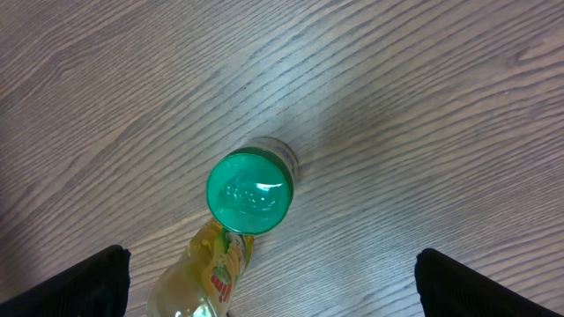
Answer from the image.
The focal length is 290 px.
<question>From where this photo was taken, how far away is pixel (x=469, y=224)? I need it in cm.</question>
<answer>28.0</answer>
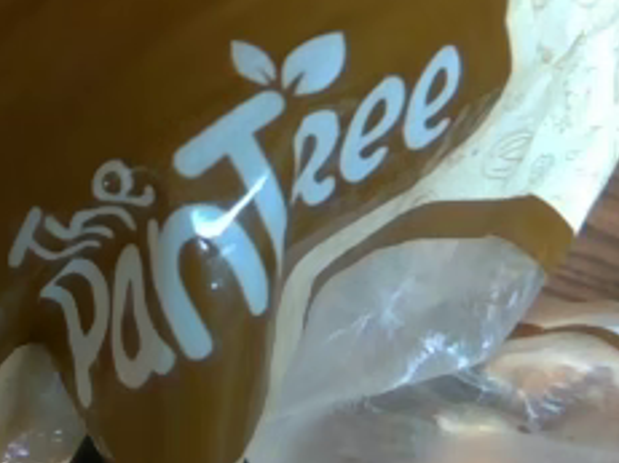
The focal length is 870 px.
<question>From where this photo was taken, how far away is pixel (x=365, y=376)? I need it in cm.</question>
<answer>10.9</answer>
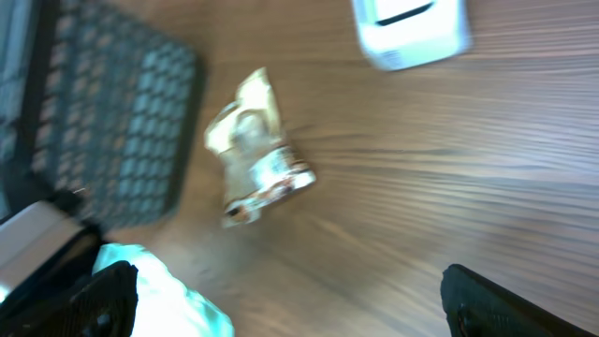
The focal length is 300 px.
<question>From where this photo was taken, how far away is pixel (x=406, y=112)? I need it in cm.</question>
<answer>33.9</answer>
